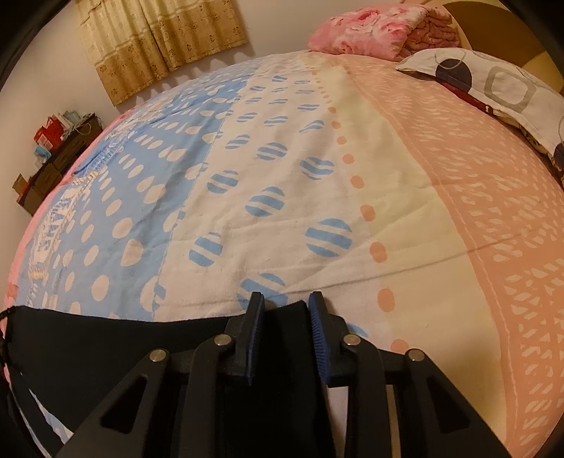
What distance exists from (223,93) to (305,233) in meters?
0.441

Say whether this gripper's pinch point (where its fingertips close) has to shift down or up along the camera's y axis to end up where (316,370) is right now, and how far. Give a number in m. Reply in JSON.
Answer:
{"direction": "down", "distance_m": 0.027}

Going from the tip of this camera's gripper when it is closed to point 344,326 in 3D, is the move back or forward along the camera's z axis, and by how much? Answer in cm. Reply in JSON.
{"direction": "back", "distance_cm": 3.9}

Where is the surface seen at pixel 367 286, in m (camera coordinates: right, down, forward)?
(0.047, 0.025, 0.114)

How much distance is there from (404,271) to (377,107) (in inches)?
8.94

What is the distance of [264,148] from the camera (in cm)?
20.9

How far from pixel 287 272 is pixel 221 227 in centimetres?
6.5

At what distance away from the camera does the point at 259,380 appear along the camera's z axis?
9.4 centimetres

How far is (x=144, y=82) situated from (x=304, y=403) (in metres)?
2.381

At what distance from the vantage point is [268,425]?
3.10 inches

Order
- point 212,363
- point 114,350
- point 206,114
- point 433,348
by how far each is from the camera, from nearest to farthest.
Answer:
point 212,363 → point 433,348 → point 114,350 → point 206,114

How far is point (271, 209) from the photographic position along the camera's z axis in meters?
0.159

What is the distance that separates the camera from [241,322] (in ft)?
0.296

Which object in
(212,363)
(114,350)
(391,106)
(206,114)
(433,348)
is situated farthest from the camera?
(206,114)

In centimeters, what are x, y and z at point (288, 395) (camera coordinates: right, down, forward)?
(0.2, 7.5, 8.7)

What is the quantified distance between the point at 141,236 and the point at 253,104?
0.266m

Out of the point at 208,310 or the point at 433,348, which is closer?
the point at 433,348

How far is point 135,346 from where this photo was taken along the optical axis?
0.115 m

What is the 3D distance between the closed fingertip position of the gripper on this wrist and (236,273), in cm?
3.6

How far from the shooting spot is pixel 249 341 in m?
0.077

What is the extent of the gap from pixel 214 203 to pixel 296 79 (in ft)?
1.146

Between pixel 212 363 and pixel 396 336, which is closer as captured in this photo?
pixel 212 363

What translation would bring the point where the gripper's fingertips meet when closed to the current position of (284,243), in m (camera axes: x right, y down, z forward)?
(0.000, -0.036, 0.011)

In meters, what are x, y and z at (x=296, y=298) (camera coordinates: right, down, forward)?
(0.007, 0.031, 0.119)

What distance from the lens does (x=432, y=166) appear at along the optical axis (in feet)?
0.508

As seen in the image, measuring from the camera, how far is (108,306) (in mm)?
140

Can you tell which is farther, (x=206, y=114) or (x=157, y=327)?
(x=206, y=114)
